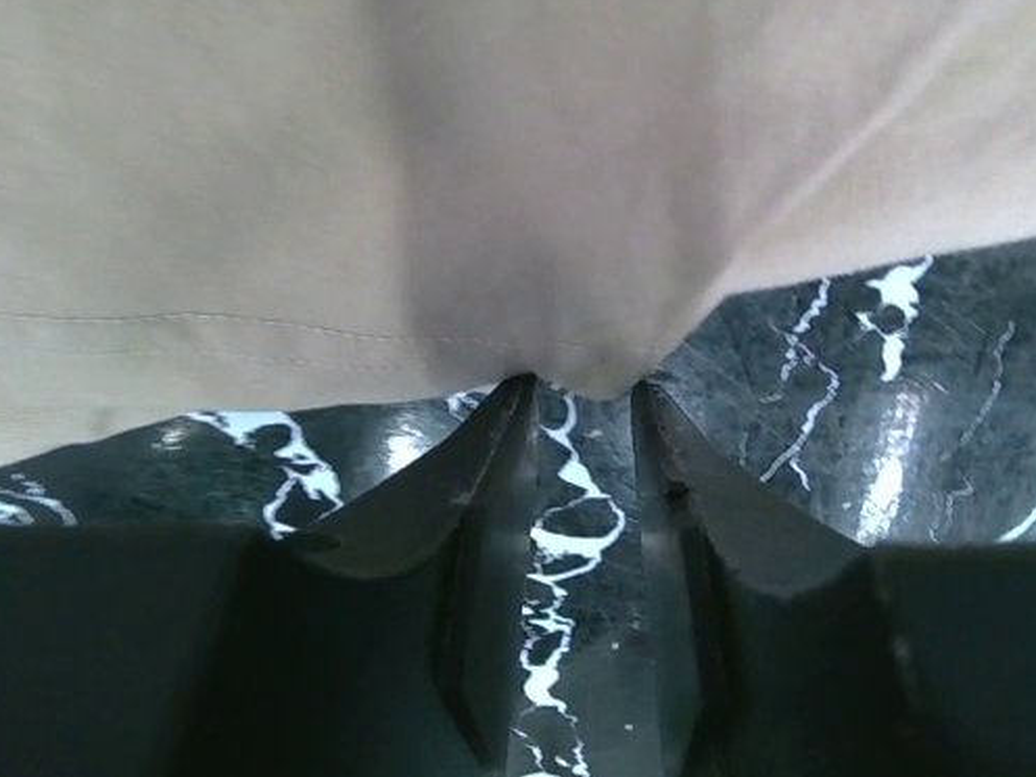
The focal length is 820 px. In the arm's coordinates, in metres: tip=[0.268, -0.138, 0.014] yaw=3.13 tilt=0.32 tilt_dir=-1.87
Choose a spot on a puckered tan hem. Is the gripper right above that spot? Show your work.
Puckered tan hem: pixel (594, 364)
Going straight down, the gripper lands at: (583, 403)
Gap right in the image ≈ 0.001 m
Gap up in the image ≈ 0.014 m
Image right, in the arm's axes = (cos(yaw), sin(yaw)) = (cos(3.13), sin(3.13)) = (-1.000, 0.012)
Image up, in the arm's axes = (-sin(yaw), cos(yaw)) = (-0.012, -1.000)
Move = gap right × image right + gap up × image up = 0.001 × (-1.000, 0.012) + 0.014 × (-0.012, -1.000) = (-0.001, -0.014) m
Target = tip + move = (0.268, -0.138) + (-0.001, -0.014) = (0.267, -0.152) m
Length of the move = √((-0.001)² + (-0.014)²) = 0.014 m
Lined up (within 0.02 m)? 0.014 < 0.02, so yes
